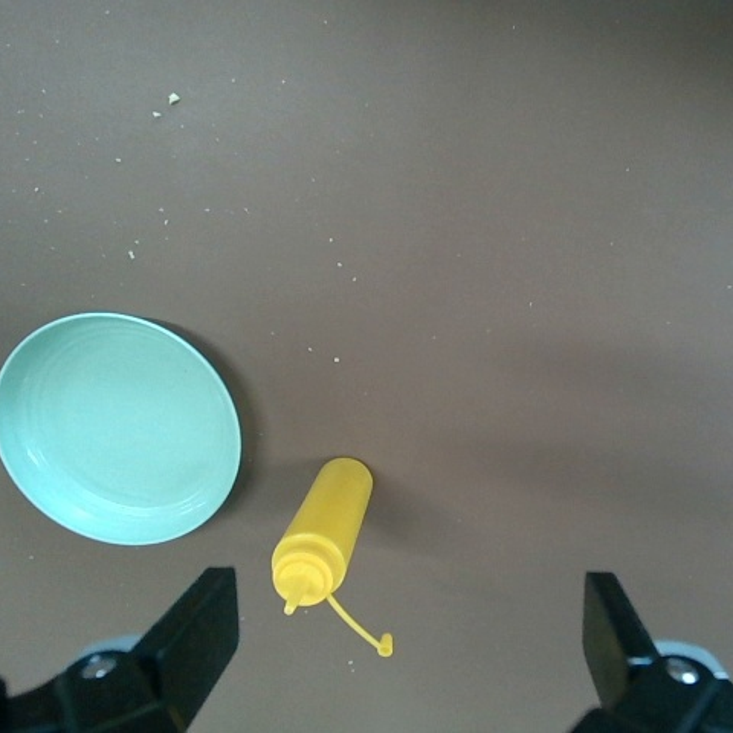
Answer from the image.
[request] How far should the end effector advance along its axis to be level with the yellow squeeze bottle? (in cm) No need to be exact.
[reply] about 18 centimeters
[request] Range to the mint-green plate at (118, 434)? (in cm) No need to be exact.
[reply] about 49 centimeters
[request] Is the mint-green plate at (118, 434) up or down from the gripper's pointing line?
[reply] down
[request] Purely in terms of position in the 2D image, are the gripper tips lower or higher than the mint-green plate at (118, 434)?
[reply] lower
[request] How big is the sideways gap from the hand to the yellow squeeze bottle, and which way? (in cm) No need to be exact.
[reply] 7 centimeters to the left
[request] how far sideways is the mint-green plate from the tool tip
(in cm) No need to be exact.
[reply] 27 centimeters to the left
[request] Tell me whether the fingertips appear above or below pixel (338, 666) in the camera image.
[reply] above
